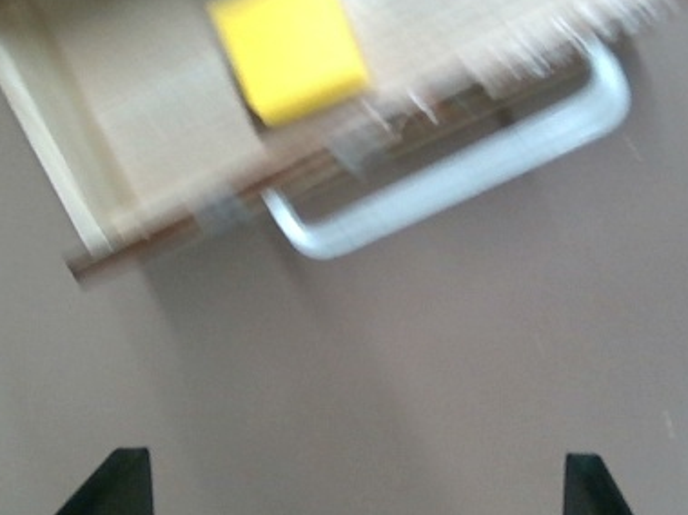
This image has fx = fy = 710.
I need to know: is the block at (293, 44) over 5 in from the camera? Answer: Yes.
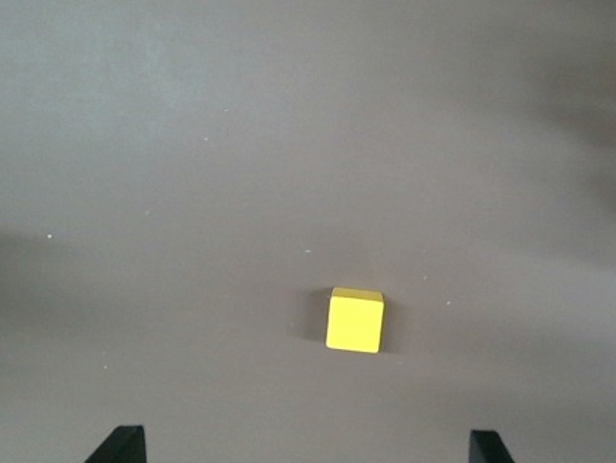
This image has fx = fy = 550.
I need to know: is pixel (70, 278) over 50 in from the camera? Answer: No.
